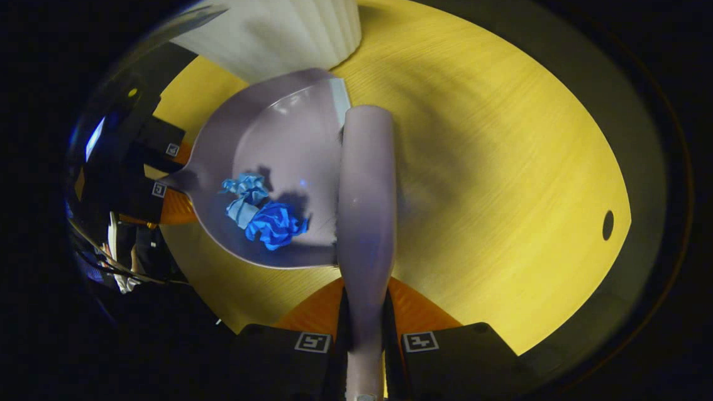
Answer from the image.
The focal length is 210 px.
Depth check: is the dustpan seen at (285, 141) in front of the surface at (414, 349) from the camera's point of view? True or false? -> false
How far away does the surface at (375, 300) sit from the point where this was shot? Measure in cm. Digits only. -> 10.3
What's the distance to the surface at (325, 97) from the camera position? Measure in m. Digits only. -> 0.181
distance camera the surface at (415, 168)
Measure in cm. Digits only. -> 17.0
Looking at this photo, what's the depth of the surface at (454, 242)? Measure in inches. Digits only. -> 6.5
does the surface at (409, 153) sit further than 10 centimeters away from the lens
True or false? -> true
